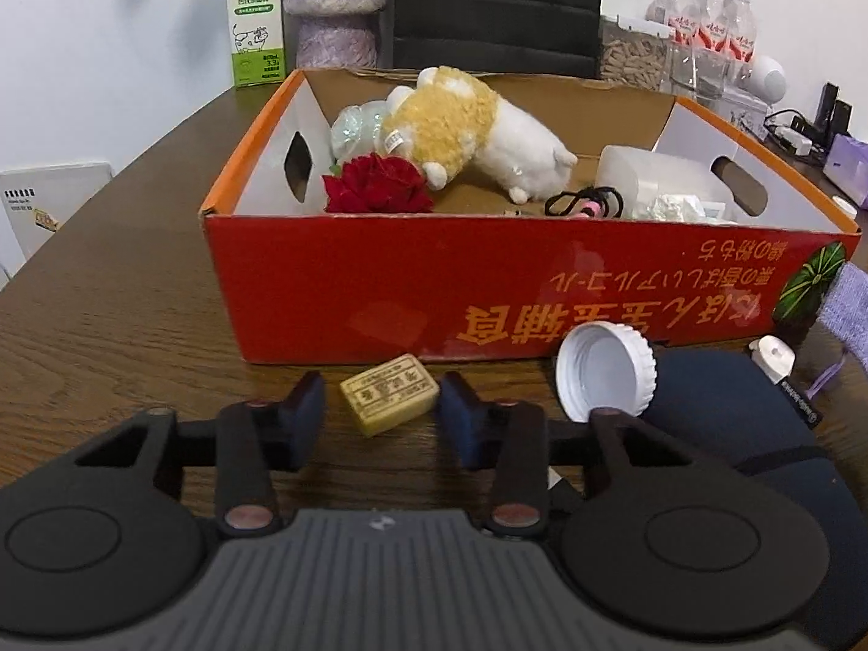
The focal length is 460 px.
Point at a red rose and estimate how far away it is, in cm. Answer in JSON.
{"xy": [375, 183], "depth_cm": 21.9}
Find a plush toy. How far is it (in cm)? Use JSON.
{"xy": [450, 122], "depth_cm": 24.5}
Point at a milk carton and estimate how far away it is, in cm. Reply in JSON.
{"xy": [257, 47], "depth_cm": 55.0}
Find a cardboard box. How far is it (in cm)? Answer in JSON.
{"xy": [464, 282], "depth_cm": 15.4}
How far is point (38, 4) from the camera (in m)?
0.583
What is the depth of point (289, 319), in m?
0.167
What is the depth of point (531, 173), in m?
0.278
